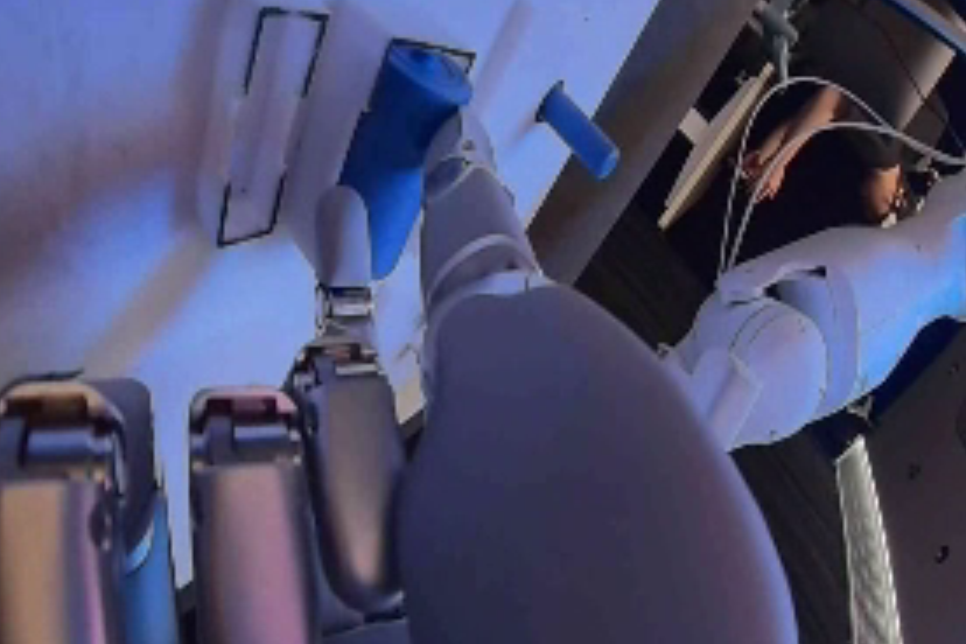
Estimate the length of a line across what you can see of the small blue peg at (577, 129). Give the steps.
Physical span ≈ 4.3 cm
Opposite edges: (544, 96), (613, 165)
Span in the image = √((613 − 544)² + (165 − 96)²) = 98 px
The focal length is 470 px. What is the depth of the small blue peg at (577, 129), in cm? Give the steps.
Distance from the camera = focal length × physical span ÷ span in the image = 470 × 4.3 ÷ 98 = 20.6 cm
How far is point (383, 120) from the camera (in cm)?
11.8
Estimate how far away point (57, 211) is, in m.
0.085
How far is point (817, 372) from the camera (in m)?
0.262
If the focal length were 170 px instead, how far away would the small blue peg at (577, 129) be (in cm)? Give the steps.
Distance from the camera = focal length × physical span ÷ span in the image = 170 × 4.3 ÷ 98 = 7.5 cm
